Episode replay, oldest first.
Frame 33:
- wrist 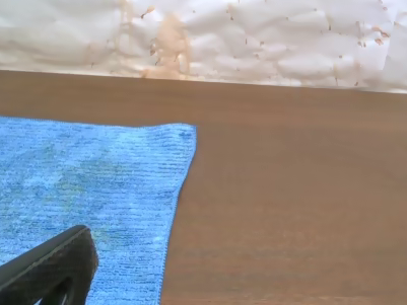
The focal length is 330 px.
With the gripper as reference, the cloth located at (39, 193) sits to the left.
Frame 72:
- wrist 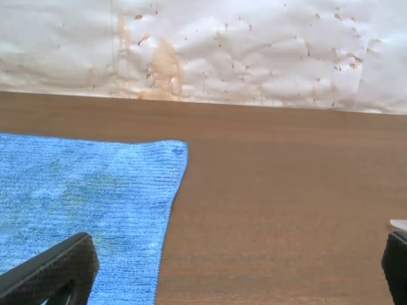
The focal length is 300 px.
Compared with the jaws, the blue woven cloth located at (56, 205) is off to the left.
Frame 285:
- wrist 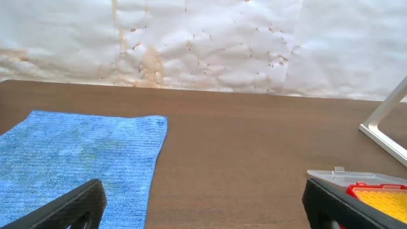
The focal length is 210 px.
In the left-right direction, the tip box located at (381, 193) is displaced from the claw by 0.216 m to the right.
